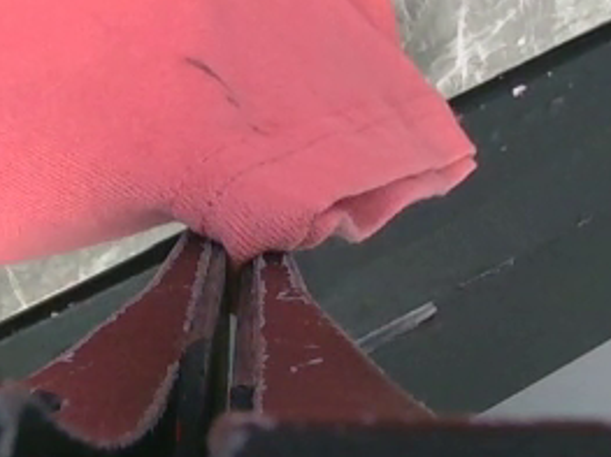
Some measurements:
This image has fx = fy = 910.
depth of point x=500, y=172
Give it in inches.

13.5 in.

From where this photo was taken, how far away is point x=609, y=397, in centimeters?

39.0 cm.

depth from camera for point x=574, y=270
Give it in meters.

0.364 m.

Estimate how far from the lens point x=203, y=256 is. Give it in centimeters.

12.3 cm.

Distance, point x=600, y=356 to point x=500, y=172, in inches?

3.8 in.

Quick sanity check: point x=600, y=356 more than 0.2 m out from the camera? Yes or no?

Yes.

